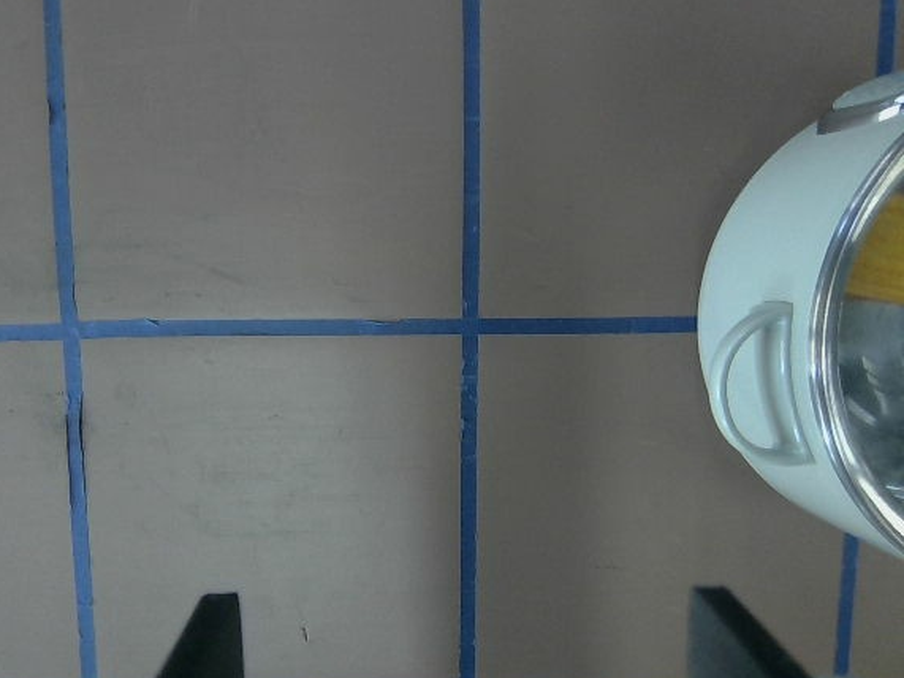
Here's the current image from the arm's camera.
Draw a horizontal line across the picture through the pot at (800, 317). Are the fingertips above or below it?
below

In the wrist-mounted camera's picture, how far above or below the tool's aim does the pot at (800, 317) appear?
up 5.2cm

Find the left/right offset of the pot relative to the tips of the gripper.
right 15.9cm

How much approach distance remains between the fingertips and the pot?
16.1cm

